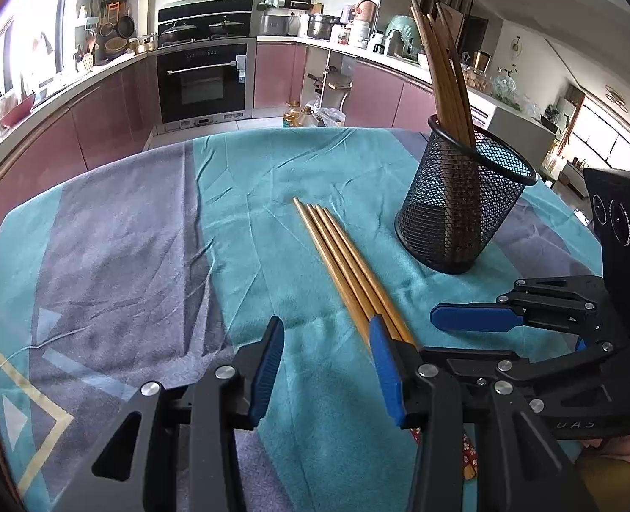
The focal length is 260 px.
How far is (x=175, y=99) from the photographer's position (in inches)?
65.94

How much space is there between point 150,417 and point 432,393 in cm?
8.3

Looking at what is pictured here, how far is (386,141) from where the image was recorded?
309 mm

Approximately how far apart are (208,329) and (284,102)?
8.036 feet

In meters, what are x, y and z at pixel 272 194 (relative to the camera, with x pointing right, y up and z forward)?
(-0.037, 0.053, 0.219)

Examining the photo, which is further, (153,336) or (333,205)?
(333,205)

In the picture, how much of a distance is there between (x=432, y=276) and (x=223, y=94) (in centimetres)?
233.0

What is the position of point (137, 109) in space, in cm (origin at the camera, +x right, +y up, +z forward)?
(-131.2, 106.4, 134.7)

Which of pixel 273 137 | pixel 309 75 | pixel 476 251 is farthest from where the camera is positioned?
pixel 309 75

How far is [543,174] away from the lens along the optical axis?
4.588 feet

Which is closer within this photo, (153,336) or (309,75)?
(153,336)

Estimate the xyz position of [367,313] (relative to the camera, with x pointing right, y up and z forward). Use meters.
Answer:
(0.031, -0.035, 0.152)

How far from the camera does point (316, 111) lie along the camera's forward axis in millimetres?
1574

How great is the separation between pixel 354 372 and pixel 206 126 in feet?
7.791

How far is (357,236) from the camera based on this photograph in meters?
0.198

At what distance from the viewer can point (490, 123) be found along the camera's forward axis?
0.541 metres

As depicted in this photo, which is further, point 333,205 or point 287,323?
point 333,205

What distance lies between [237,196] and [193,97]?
221.6cm

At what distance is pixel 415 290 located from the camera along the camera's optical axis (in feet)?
0.563

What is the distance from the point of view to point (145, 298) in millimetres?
139

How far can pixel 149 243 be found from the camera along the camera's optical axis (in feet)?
0.546

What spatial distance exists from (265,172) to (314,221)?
0.080 metres

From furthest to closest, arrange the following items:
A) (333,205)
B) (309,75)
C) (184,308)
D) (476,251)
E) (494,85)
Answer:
(309,75), (494,85), (333,205), (476,251), (184,308)
